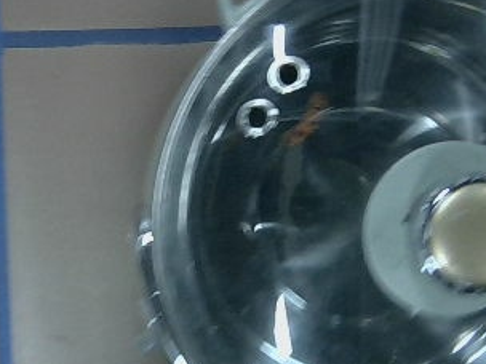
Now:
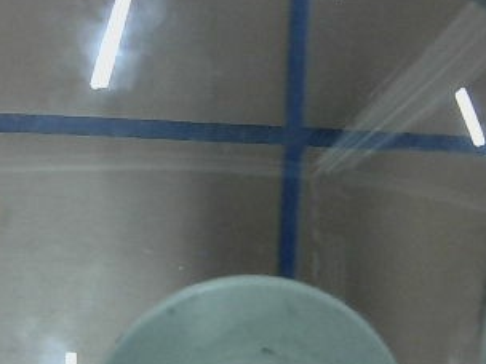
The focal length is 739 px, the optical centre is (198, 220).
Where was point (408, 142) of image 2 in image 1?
[88, 41]
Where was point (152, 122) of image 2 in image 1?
out of view
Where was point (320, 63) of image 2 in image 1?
out of view
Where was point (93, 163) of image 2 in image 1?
out of view
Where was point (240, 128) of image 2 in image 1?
out of view
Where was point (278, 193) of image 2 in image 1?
out of view
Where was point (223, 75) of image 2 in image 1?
out of view
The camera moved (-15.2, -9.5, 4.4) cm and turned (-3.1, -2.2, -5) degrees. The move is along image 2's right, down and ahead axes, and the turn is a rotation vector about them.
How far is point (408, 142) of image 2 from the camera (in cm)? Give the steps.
In image 1: (88, 41)
Lens distortion: small
With the camera's turn undone = (88, 41) rotated by (3.1, 2.2, 5) degrees = (133, -9)
Shift in x = 133 − 408 = -275 px
Pixels from centre = 133 − 198 = -65 px
Depth = (focal length × move right − pixels from centre × move ahead) / shift = (739 × (-15.2) − (-65) × 4.4) / (-275) = (-11232.8 − (-286)) / (-275) = -10946.8 / (-275) = 39.8 cm
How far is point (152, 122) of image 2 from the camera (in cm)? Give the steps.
In image 1: out of view, so can't triangulate
Estimated depth ≈ 39.8 cm
